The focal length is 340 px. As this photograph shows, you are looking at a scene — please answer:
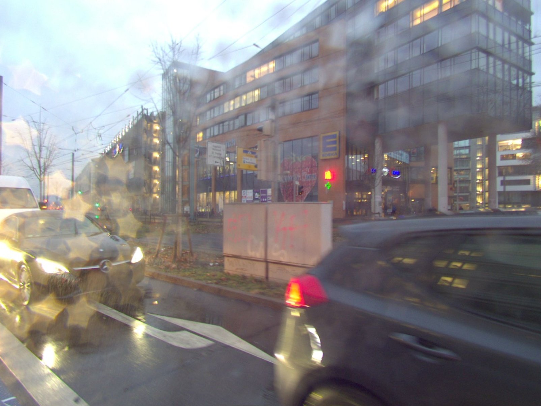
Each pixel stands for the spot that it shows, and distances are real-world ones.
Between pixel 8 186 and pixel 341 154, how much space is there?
34.0 metres

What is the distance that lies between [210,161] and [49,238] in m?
23.3

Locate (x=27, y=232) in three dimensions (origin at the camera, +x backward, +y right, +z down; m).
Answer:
(-6.25, -4.71, 0.55)

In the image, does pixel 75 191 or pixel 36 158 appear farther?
pixel 75 191

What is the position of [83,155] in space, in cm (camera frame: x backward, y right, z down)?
(-2829, -1629, -398)

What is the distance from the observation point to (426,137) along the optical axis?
40875mm

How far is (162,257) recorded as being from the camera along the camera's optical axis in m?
9.23

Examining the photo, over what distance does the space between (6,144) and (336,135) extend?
3142 cm

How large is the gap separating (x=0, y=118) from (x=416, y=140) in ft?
137

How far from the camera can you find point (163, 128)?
8000mm

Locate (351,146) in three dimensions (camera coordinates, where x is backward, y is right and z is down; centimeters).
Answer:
(-4545, 1068, -728)

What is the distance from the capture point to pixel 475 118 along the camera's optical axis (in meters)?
32.8

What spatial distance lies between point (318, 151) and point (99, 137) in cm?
2496

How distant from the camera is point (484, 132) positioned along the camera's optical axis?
38.4 meters

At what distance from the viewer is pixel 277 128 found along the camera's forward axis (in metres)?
9.40

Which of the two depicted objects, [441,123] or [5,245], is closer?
[5,245]

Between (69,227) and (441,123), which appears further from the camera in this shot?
(441,123)

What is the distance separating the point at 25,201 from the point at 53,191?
63.2 metres

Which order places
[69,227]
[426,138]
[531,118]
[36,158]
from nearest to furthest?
[69,227] → [36,158] → [531,118] → [426,138]

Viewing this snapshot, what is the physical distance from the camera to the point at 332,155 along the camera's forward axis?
40064 mm

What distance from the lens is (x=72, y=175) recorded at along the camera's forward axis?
5019 centimetres

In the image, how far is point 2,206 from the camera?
373 inches

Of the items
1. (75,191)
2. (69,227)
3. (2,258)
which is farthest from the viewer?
(75,191)
